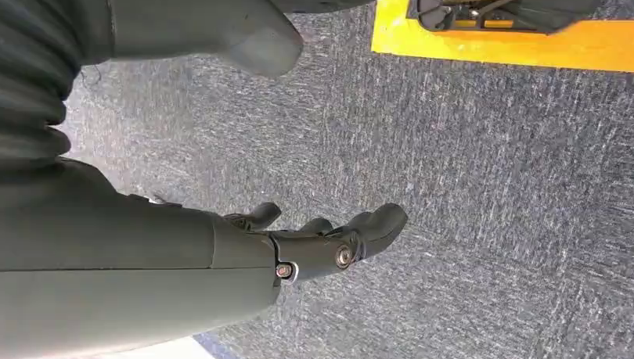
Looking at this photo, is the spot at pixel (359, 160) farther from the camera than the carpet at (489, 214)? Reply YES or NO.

YES

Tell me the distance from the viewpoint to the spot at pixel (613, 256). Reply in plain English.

The spot at pixel (613, 256) sits about 45.9 centimeters away.

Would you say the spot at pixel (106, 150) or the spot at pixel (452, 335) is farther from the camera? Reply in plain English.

Probably the spot at pixel (106, 150).

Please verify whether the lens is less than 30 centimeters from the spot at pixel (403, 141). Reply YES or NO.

NO

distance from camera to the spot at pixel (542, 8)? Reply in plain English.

That's 44.0 centimeters.

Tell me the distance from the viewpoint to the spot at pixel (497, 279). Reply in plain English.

About 55.5 centimeters.

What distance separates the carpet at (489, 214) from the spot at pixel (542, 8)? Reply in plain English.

Approximately 29.5 centimeters.

